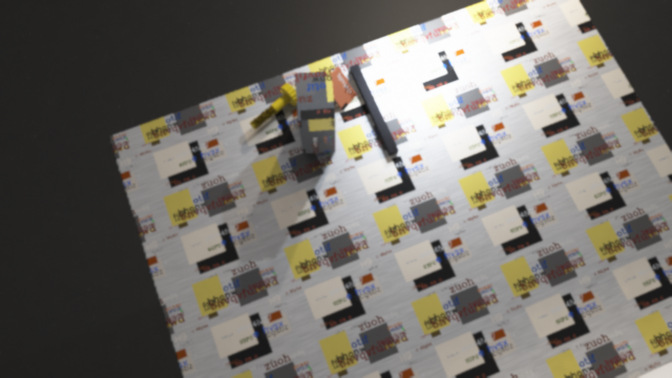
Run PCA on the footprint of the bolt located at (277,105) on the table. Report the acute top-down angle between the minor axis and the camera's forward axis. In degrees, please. 42
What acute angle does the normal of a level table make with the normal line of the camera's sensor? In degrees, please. 17
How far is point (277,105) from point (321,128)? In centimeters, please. 15.5
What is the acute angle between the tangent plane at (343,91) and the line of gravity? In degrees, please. 43
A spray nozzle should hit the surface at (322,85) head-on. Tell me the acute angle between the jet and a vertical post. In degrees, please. 0
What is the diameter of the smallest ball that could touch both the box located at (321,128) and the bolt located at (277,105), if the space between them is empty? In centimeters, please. 0.7
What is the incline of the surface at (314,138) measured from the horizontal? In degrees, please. 90
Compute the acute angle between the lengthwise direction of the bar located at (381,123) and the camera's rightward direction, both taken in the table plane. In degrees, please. 68
